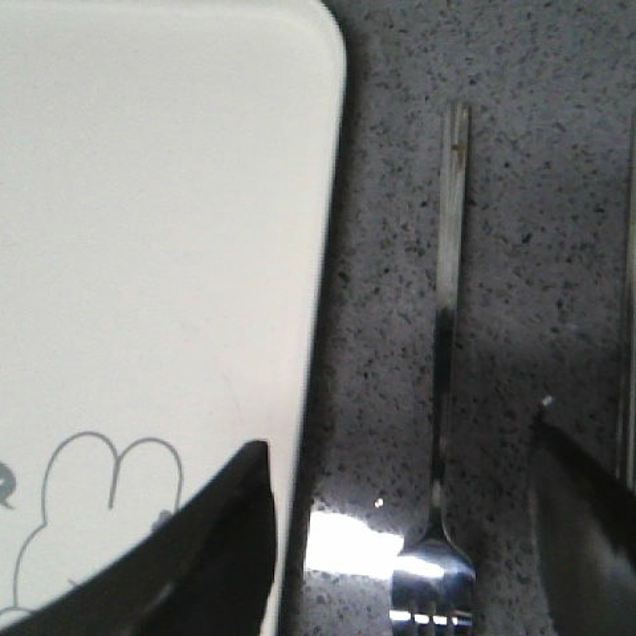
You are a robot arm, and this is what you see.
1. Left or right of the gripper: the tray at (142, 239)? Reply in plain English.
Left for the tray at (142, 239).
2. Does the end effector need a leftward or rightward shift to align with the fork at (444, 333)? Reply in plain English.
Confirmed: right.
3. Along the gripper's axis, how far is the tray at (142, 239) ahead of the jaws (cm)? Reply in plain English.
That'd be 12.1 centimetres.
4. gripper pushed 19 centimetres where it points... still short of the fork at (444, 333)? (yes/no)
No
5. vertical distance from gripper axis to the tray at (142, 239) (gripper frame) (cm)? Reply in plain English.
Move 1.2 centimetres up.
